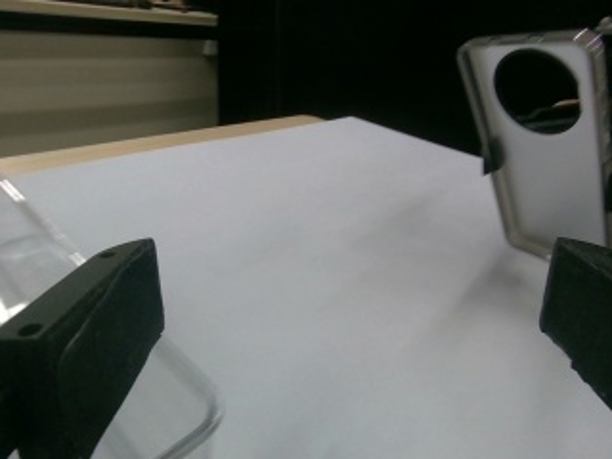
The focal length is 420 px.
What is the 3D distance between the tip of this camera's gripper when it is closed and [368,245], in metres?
0.240

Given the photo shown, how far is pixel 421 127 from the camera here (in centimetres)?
140.6

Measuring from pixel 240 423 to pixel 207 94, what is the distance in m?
1.847

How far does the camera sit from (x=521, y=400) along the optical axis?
22.3 centimetres

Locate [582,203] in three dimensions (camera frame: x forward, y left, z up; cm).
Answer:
(23.9, -16.1, 1.5)

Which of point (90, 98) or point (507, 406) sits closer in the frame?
point (507, 406)

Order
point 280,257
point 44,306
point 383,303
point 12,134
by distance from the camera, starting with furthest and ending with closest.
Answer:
point 12,134
point 280,257
point 383,303
point 44,306

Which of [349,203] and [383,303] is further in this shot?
[349,203]

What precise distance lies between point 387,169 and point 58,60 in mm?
1319

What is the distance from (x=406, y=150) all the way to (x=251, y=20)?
105.5cm

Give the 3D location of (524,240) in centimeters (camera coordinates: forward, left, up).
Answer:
(30.7, -16.3, -0.8)

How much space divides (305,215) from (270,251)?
0.242ft

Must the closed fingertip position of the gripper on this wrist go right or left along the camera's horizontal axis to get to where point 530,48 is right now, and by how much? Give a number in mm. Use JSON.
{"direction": "right", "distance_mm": 99}

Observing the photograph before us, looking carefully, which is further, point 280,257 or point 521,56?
point 280,257

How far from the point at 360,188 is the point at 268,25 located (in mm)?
1223

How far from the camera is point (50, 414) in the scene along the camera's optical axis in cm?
6.1

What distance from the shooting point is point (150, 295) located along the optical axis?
90mm

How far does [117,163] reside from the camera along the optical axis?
1.387 feet

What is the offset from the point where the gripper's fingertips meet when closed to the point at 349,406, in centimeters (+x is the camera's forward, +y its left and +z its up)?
(9.1, -1.1, -8.0)

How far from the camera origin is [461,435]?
0.198 meters

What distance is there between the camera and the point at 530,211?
285 mm

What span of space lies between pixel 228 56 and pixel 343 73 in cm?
42.5

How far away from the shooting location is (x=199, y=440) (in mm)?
98

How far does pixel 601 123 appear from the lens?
0.646ft

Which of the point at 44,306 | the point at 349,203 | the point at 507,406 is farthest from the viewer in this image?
the point at 349,203

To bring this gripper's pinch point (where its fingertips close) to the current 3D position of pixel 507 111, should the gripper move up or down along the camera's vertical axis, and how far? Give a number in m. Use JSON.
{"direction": "up", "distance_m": 0.078}

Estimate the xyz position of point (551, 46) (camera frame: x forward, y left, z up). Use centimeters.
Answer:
(19.0, -11.4, 8.5)
